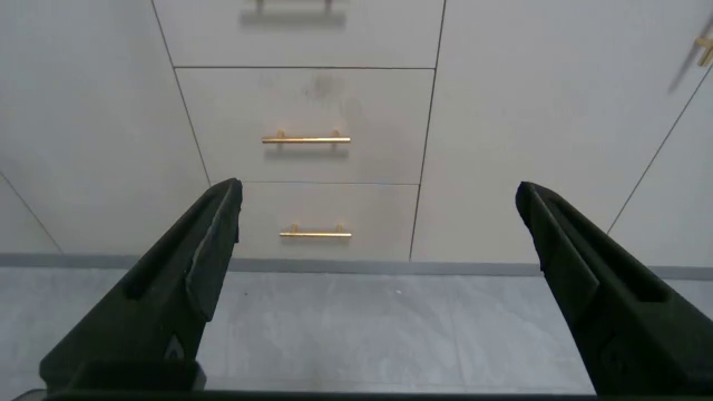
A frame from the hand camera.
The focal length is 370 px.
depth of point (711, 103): 64.8 cm
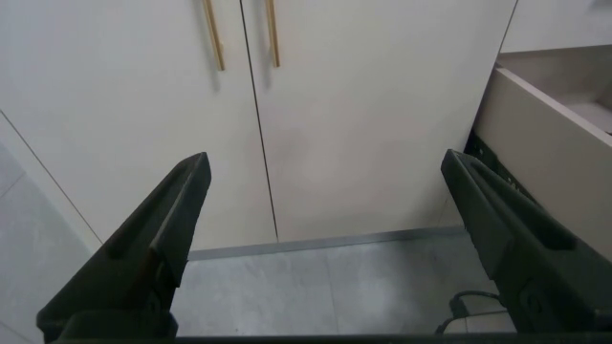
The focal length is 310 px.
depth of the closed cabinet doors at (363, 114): 57.2 cm
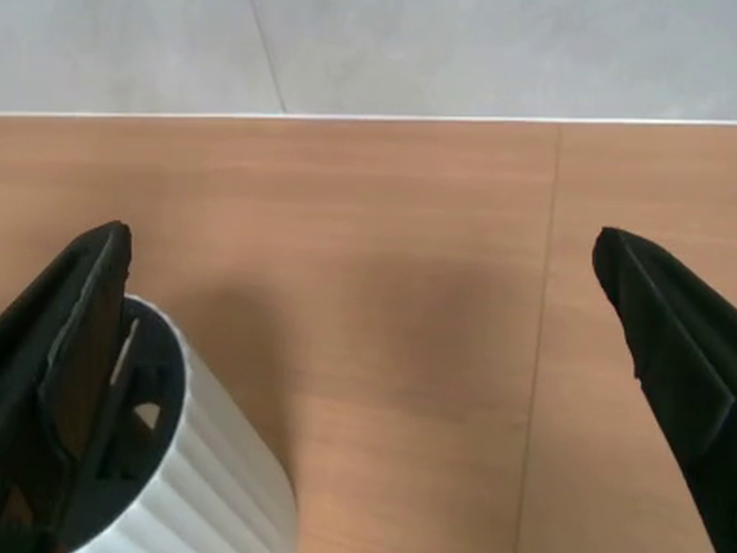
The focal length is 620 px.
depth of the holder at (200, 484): 28.9 cm
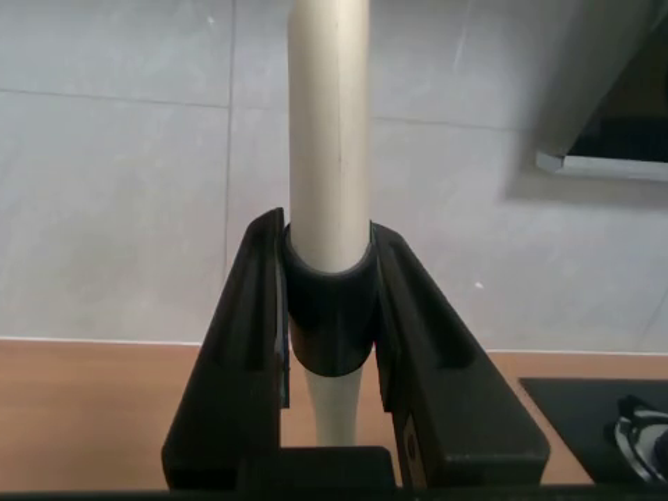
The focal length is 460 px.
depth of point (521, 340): 96.0 cm
